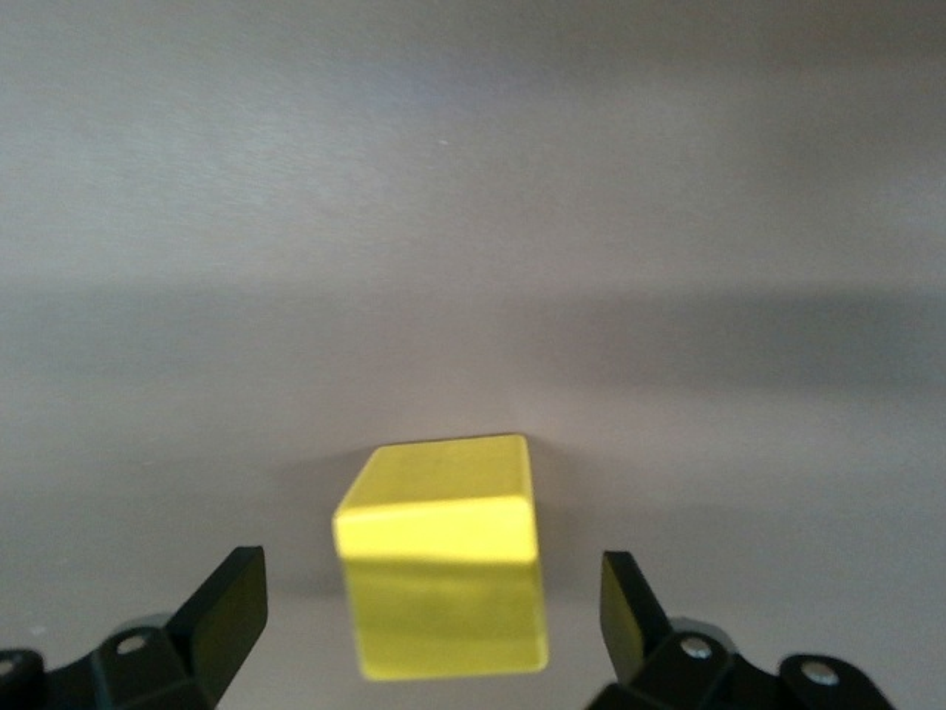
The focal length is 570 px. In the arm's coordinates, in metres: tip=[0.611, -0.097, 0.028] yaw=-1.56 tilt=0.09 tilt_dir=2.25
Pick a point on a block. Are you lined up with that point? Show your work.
Block: pixel (444, 577)
Going straight down, the gripper lands at: (439, 565)
Offset right in the image: about 0.003 m
Offset up in the image: about 0.007 m, after correcting for the viewing angle (in raw pixels, the point is below the landing spot)
Image right, in the arm's axes = (cos(yaw), sin(yaw)) = (cos(-1.56), sin(-1.56)) = (0.011, -1.000)
Image up, in the arm's axes = (-sin(yaw), cos(yaw)) = (1.000, 0.011)
Move = offset right * image right + offset up * image up = 0.003 * (0.011, -1.000) + 0.007 * (1.000, 0.011) = (0.007, -0.003) m
New position = tip + move = (0.611, -0.097) + (0.007, -0.003) = (0.618, -0.100) m
Distance to move = sqrt(0.007^2 + (-0.003)^2) = 0.008 m
Lined up (within 0.02 m)? 0.008 < 0.02, so yes
